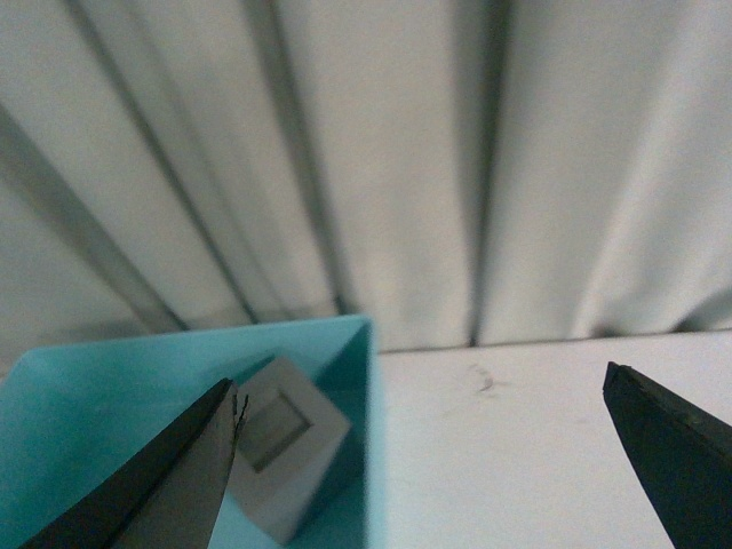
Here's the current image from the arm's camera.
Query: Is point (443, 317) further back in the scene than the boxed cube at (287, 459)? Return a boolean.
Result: true
